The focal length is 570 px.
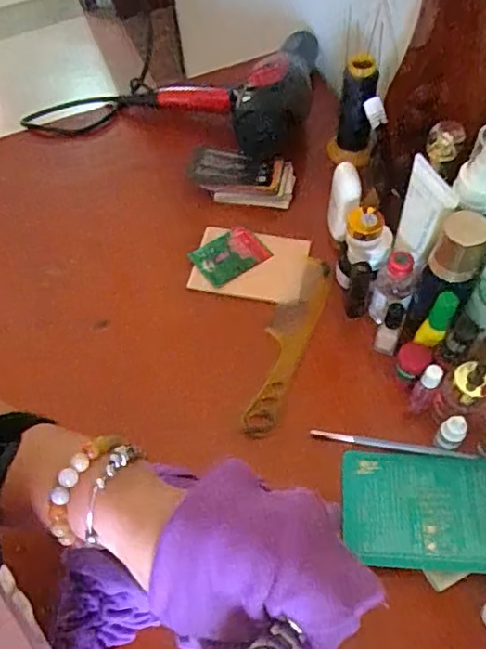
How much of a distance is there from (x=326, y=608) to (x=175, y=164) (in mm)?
583

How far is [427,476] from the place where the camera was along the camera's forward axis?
1.620ft

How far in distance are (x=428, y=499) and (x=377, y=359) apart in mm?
140

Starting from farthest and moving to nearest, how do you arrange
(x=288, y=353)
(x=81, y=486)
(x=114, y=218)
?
(x=114, y=218), (x=288, y=353), (x=81, y=486)

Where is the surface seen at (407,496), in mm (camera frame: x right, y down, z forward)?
(141, 147, 484)

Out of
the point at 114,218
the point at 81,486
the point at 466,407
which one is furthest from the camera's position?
the point at 114,218

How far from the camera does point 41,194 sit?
29.78 inches

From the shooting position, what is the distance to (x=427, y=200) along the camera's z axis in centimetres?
52.0

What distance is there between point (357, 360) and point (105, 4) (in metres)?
1.87

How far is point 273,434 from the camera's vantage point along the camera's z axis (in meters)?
0.54

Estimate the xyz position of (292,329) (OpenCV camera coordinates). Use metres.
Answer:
(0.051, 0.005, 0.593)

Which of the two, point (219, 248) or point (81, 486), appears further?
point (219, 248)

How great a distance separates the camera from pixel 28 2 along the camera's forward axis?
6.472ft

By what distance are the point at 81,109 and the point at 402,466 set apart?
2.116 ft

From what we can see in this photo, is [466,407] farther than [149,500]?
Yes

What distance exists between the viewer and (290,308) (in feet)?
1.98

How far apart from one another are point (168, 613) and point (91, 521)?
0.06m

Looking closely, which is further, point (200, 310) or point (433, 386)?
point (200, 310)

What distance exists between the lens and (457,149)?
1.703 ft

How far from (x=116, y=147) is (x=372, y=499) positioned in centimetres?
53.1

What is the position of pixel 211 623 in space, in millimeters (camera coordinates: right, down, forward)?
(-15, 149, 280)

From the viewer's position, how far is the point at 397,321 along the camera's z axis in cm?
54.9

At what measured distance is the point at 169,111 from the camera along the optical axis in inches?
29.77
